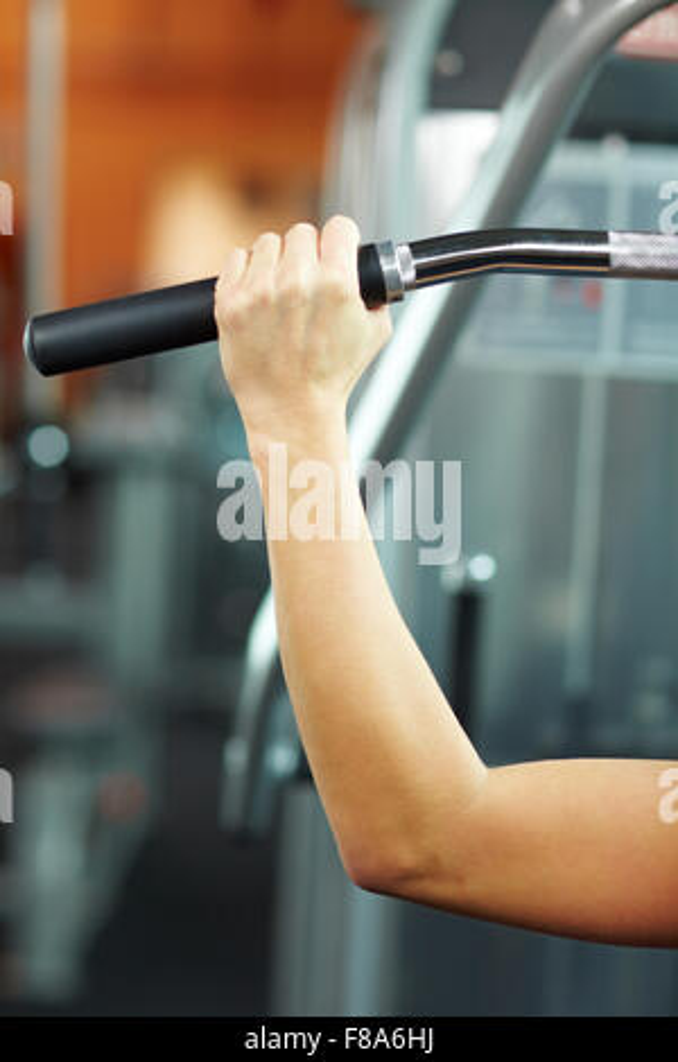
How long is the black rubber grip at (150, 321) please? It comes to about 19.5 cm.
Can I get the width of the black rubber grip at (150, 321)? Maybe 3.3 cm.
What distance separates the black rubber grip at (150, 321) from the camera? The depth is 104.1 cm.
